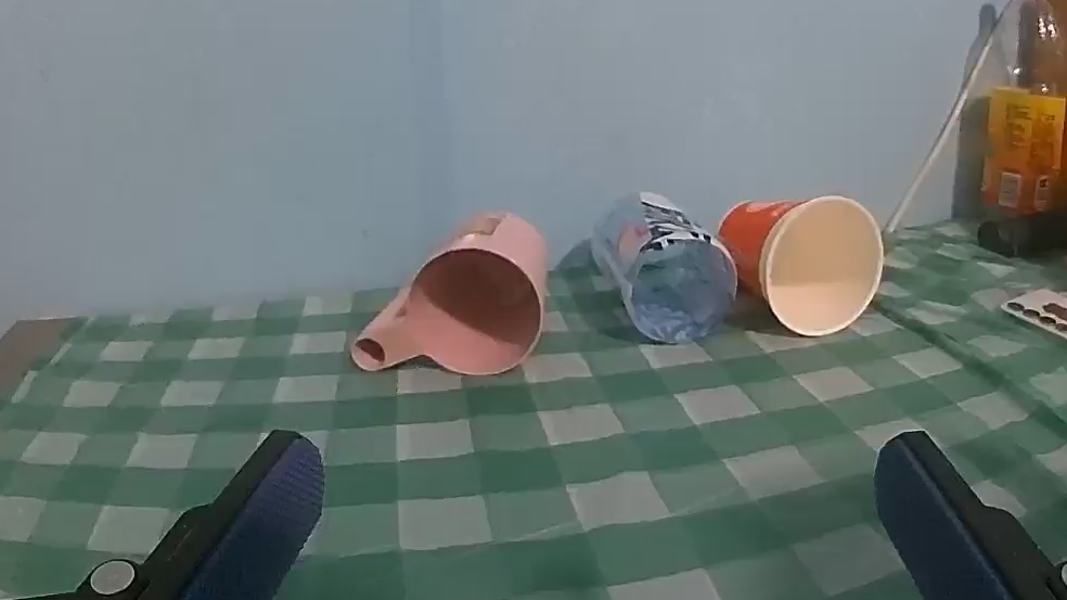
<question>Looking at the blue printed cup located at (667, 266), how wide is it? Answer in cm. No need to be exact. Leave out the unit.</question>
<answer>6</answer>
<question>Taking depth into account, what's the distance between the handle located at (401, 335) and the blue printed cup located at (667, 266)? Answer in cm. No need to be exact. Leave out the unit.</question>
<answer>16</answer>
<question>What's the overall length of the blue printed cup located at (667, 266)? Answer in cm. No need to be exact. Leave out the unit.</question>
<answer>11</answer>
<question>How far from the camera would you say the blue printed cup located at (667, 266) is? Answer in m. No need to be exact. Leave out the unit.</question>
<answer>0.39</answer>
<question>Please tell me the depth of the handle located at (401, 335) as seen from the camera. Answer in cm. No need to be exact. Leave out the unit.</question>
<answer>35</answer>
